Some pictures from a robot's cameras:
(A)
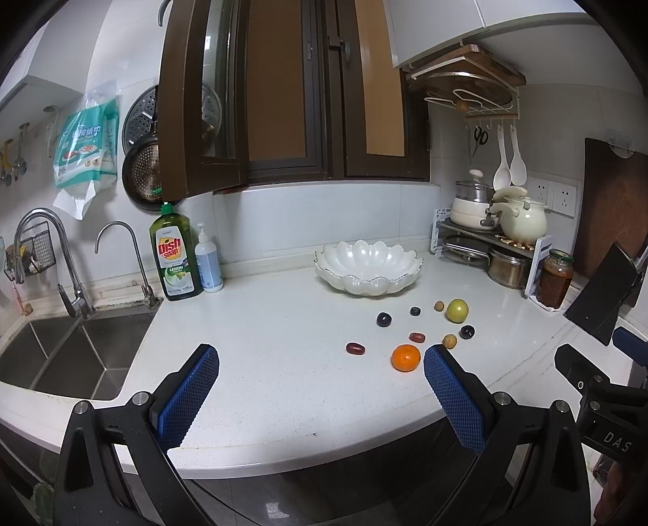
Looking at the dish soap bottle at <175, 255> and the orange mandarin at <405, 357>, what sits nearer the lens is the orange mandarin.
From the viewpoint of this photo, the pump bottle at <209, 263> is 59 centimeters away.
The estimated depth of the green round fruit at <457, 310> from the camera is 44 centimeters.
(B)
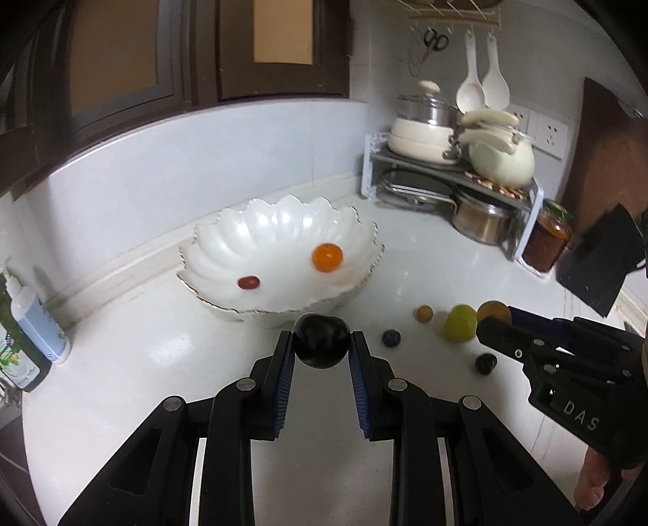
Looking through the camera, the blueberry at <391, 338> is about 27 centimeters away.
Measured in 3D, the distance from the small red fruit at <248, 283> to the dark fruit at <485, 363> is 32 centimeters.
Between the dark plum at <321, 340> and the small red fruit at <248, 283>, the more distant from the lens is the small red fruit.
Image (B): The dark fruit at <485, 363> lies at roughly 23 centimeters from the camera.
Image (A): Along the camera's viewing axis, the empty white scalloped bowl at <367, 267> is 72 centimeters out.
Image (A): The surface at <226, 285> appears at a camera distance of 67 centimeters.
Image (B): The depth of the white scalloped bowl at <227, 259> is 39 centimeters.
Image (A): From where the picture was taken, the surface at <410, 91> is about 57 centimeters away.
